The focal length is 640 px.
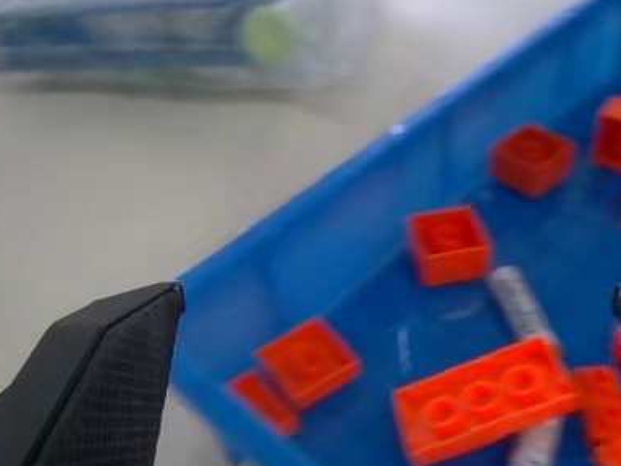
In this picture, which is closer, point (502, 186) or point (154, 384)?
point (154, 384)

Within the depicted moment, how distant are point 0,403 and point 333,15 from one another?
14.73 inches

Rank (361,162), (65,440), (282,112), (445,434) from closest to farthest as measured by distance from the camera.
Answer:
(65,440) < (445,434) < (361,162) < (282,112)

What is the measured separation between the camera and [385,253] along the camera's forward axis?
0.978 ft

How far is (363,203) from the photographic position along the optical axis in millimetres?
276

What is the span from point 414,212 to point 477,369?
0.10m

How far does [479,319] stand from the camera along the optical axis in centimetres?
26.9

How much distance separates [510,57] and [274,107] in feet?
0.58

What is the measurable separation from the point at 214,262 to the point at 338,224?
0.198ft

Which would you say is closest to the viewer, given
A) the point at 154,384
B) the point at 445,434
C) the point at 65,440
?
the point at 65,440

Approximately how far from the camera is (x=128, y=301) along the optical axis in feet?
0.28

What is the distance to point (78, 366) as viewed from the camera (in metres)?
0.07

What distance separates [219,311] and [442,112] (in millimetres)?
137

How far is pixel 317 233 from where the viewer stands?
26.2 centimetres

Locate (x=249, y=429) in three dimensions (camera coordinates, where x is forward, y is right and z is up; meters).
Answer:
(0.183, -0.018, -0.057)

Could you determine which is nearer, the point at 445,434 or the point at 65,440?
the point at 65,440

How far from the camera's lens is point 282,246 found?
250 millimetres

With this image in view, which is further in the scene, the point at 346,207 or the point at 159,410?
the point at 346,207

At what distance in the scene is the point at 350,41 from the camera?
15.71 inches

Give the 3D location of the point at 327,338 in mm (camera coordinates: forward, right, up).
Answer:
(254, 7, -43)

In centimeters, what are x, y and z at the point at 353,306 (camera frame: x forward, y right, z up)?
(28.3, 1.9, -3.3)

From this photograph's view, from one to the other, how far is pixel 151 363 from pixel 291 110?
1.199 feet

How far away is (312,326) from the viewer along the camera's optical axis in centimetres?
26.0
